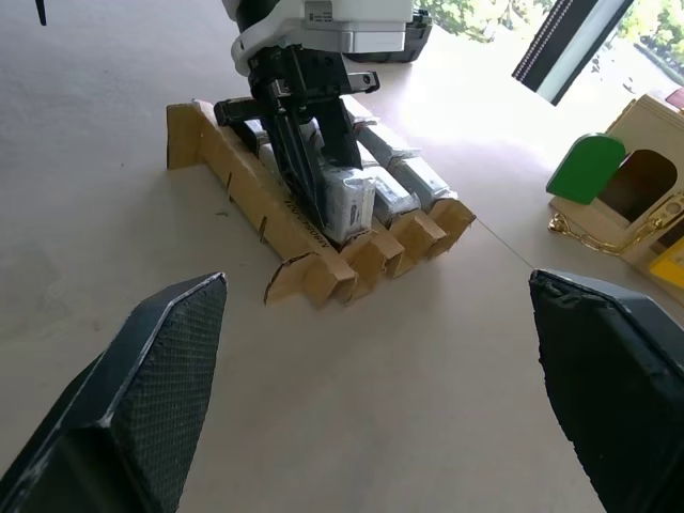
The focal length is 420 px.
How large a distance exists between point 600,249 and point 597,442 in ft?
1.27

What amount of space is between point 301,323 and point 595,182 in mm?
302

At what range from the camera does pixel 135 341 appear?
0.215ft

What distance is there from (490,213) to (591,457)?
1.127ft

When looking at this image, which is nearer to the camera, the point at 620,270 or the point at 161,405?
the point at 161,405

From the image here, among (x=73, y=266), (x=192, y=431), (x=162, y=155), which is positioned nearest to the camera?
(x=192, y=431)

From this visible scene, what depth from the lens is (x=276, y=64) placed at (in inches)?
8.77

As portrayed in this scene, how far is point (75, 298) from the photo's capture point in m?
0.22

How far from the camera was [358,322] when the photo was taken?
26.5cm

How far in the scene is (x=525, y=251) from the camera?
370 mm

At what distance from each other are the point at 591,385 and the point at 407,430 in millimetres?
168

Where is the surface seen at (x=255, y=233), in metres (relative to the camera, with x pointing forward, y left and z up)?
(0.289, 0.055, 0.015)

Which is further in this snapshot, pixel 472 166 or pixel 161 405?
pixel 472 166

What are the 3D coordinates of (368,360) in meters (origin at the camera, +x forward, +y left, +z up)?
(0.248, -0.019, -0.062)

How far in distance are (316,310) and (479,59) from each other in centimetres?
61.7

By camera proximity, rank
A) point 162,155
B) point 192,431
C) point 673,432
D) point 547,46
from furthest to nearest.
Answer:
point 547,46 > point 162,155 > point 192,431 > point 673,432

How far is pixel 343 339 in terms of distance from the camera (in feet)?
0.83

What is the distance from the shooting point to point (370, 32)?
0.19 metres

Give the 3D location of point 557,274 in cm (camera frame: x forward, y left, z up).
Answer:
(8.7, -4.6, -0.4)

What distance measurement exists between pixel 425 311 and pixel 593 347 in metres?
0.22

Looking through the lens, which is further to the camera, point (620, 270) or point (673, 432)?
point (620, 270)

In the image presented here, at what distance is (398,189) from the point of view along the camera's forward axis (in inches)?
10.82

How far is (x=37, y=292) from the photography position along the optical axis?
0.22 metres
